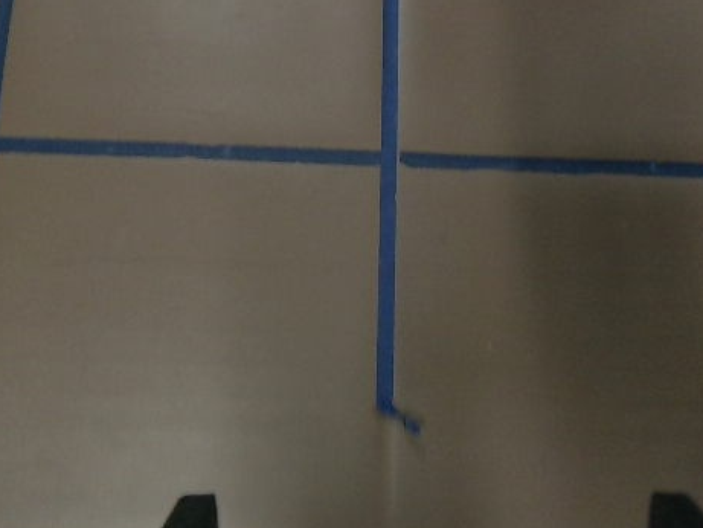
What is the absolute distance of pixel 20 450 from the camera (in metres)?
0.403

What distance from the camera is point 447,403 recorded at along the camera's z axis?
0.412 metres

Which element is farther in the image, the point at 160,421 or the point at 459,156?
the point at 459,156

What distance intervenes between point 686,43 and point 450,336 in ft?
0.818

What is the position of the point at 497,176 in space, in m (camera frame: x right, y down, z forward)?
(0.091, -0.054, 0.433)

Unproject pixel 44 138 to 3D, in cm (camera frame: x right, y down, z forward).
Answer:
(-18.3, -7.5, 43.0)

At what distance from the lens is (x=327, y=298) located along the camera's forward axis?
41.9 cm

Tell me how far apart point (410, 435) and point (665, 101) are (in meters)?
0.266

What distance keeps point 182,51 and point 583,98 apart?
253mm

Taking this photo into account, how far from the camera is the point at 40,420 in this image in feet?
1.332

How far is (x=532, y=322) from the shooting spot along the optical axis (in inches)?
16.54

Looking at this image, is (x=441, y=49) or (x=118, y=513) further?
(x=441, y=49)

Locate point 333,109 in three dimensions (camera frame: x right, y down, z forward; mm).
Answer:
(-11, -96, 437)

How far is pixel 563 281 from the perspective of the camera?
0.424 meters

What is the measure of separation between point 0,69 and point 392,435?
0.321m

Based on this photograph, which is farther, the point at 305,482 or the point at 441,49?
the point at 441,49

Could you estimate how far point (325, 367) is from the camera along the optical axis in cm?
41.4

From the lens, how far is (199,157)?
43.1cm

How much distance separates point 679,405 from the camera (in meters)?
0.415

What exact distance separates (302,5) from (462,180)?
15.1 cm

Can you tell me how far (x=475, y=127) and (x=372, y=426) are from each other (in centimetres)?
19.3
